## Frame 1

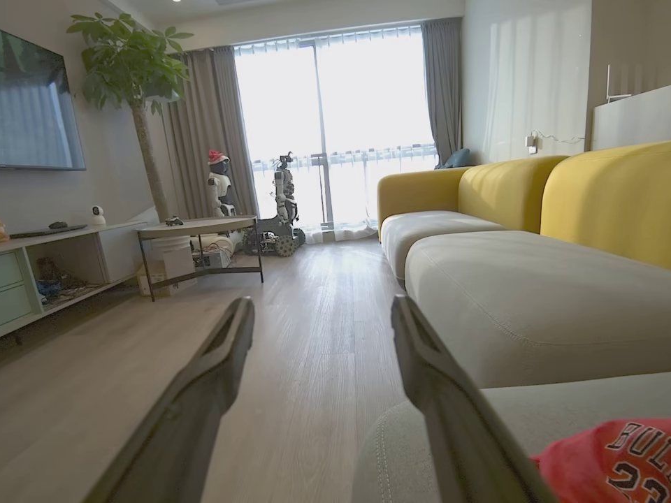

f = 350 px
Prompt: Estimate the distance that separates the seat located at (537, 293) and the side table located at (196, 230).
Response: around 1.85 m

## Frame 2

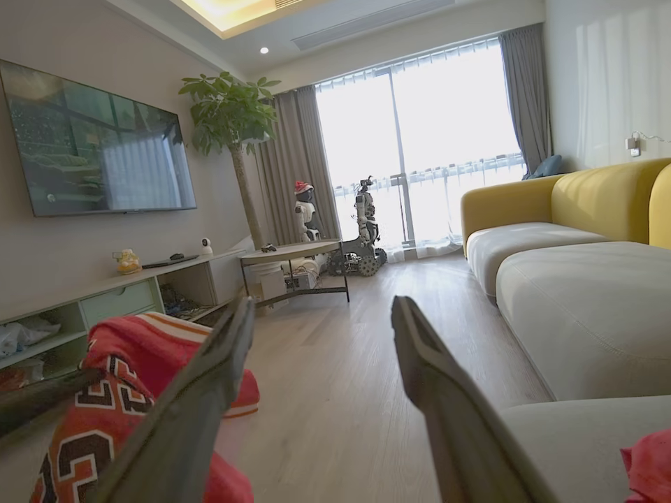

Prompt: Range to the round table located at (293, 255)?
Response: around 2.30 m

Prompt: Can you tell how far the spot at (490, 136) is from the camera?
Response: around 3.58 m

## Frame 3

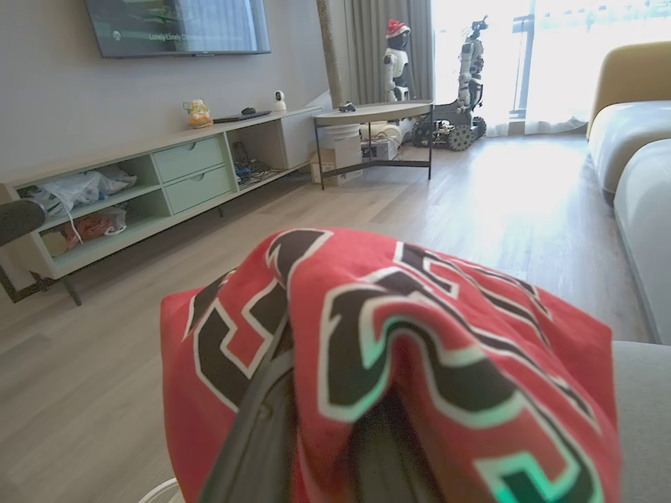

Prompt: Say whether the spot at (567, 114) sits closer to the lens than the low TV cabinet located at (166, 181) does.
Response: no

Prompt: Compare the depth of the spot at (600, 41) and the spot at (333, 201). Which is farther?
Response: the spot at (600, 41)

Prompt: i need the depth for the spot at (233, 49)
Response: around 2.13 m

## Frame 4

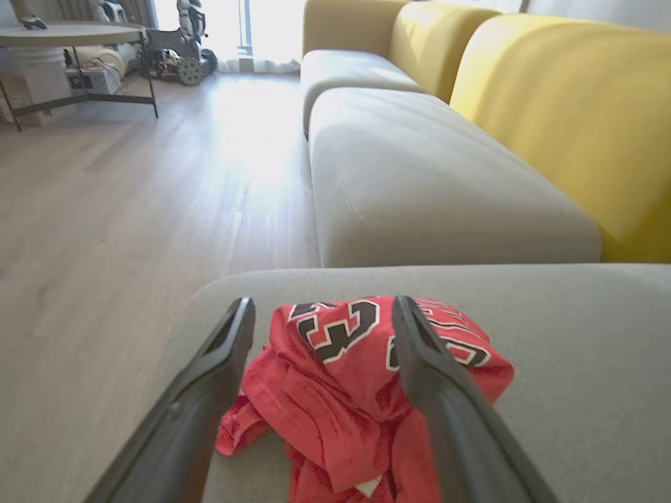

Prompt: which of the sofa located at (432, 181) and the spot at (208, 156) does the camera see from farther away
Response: the spot at (208, 156)

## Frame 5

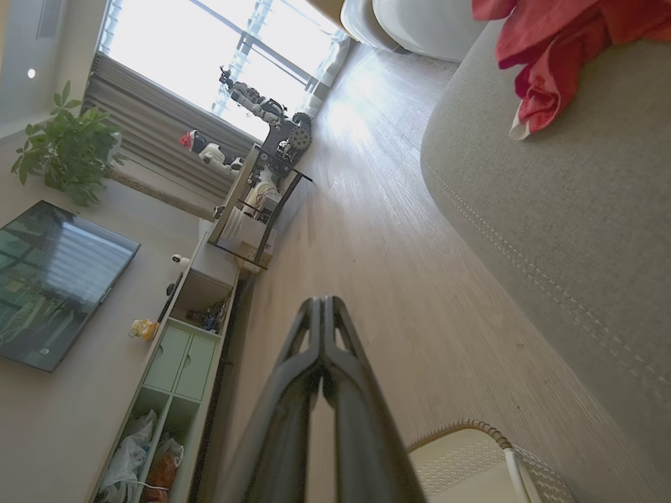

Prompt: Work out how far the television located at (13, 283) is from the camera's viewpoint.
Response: around 1.86 m

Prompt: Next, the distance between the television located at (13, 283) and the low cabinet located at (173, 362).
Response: around 1.09 m

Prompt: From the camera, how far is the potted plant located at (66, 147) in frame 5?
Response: around 2.77 m

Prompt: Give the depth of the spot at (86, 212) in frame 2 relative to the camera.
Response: around 1.83 m

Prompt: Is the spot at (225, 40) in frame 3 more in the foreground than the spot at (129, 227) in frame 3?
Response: no

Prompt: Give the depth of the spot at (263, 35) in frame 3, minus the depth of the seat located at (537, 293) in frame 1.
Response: 1.56 m

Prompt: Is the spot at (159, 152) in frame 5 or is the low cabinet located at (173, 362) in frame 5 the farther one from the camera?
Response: the spot at (159, 152) in frame 5

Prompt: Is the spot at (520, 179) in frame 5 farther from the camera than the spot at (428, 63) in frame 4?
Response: no

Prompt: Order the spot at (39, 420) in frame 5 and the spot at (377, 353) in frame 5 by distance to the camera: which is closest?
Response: the spot at (377, 353) in frame 5

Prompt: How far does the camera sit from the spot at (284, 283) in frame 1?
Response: around 2.31 m

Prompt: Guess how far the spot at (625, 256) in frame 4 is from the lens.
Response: around 0.67 m

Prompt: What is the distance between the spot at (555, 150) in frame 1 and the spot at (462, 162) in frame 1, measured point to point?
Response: around 1.28 m

